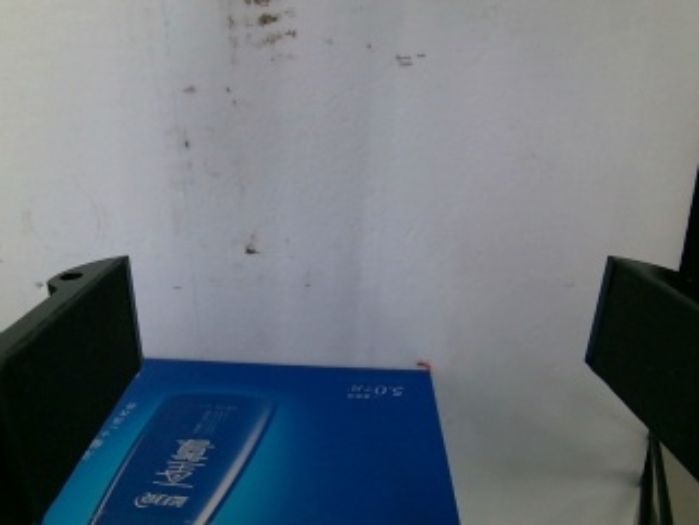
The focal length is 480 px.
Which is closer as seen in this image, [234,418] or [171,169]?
[234,418]

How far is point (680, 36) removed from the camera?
25.8cm

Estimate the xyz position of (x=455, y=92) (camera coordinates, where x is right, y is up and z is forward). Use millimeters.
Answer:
(59, 95, 271)

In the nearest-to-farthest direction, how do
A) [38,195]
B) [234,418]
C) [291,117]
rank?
[234,418]
[291,117]
[38,195]

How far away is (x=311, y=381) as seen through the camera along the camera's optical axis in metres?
0.298

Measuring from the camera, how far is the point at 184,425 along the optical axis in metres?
0.248

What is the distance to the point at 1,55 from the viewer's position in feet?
0.910

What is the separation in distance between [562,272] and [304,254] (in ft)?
0.517

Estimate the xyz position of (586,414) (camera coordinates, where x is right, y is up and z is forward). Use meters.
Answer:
(0.154, -0.099, 0.319)

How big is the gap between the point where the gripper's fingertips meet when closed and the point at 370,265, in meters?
0.186

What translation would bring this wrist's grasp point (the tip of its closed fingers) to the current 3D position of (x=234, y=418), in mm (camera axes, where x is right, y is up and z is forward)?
(-66, -78, 143)

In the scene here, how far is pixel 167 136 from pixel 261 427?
7.13 inches

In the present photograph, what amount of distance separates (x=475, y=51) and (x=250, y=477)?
0.248m

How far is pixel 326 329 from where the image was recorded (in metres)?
0.312

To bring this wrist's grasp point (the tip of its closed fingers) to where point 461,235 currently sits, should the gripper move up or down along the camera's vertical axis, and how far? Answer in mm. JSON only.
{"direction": "up", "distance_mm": 24}

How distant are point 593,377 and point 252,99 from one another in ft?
0.900

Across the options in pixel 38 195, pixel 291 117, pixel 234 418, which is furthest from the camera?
pixel 38 195

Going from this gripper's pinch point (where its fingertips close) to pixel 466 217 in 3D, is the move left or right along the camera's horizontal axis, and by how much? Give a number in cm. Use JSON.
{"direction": "right", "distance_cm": 6.7}

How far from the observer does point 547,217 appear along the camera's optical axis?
0.286 metres

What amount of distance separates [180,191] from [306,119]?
0.092 metres

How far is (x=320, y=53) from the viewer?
26.8 cm

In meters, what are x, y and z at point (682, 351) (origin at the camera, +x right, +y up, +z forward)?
(0.053, -0.014, 0.079)

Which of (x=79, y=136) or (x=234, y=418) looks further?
(x=79, y=136)

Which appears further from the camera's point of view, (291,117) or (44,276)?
(44,276)

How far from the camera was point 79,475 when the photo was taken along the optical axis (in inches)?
8.25

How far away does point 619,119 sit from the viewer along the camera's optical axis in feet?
0.887

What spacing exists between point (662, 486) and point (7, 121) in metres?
0.481
